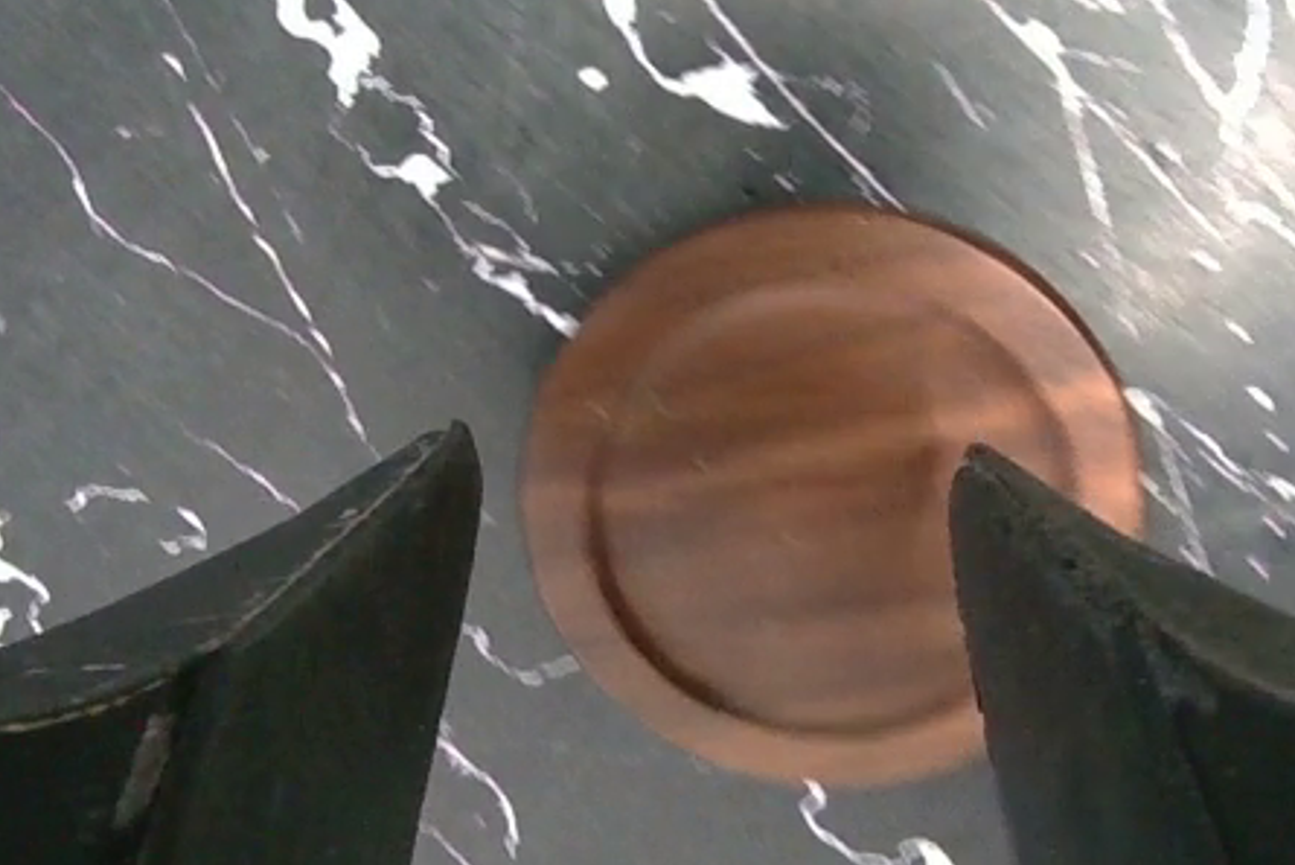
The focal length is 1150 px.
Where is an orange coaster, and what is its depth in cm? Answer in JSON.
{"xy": [758, 420], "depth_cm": 16.2}
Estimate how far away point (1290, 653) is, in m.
0.080
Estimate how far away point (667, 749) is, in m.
0.184
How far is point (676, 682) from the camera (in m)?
0.173
